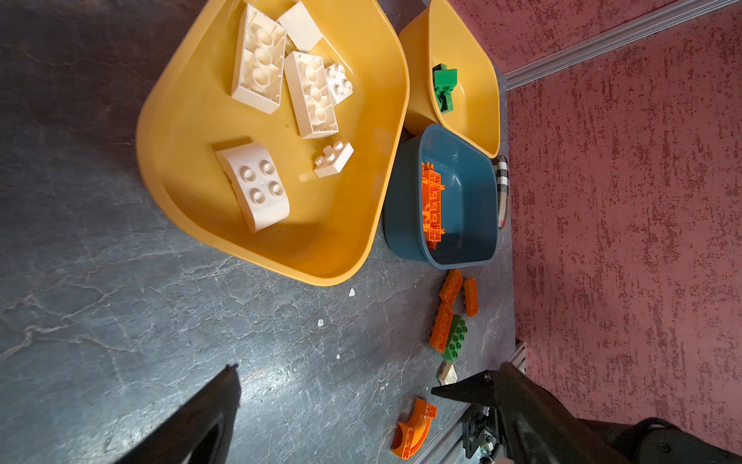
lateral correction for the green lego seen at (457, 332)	Right 14.8 cm.
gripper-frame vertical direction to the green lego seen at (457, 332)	Down.
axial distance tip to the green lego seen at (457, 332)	25.0 cm.
